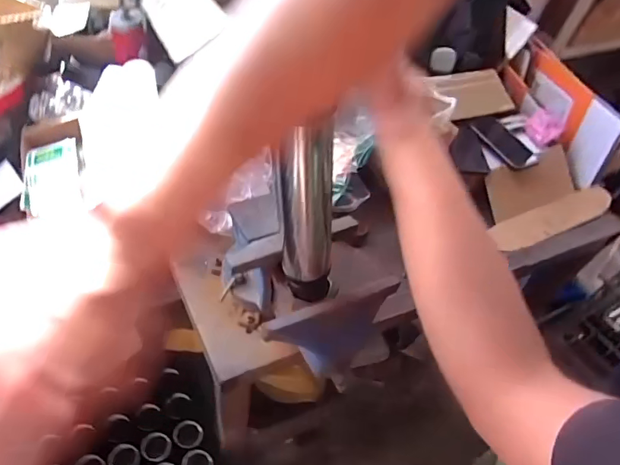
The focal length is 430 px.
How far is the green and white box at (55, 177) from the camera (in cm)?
89.4
